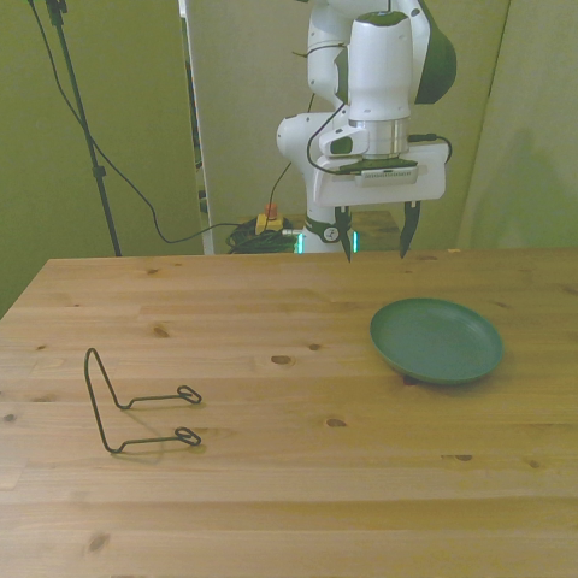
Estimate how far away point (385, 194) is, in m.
0.71
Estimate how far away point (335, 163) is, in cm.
68.1
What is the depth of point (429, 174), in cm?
69.3
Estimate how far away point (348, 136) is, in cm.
66.4
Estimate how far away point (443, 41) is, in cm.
68.0
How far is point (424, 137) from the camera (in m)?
0.68
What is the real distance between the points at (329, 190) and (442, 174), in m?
0.17
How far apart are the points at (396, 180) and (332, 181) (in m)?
0.09
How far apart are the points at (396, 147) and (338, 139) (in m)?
0.08
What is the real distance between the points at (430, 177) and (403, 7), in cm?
28.9
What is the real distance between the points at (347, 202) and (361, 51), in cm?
20.6
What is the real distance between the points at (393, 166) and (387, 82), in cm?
12.2
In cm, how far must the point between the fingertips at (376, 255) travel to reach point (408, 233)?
6.3
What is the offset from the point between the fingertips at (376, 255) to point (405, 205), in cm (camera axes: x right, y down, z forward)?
3.2, -7.4, -5.0
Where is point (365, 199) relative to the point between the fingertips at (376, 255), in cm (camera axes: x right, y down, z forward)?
-3.2, -8.1, -6.1
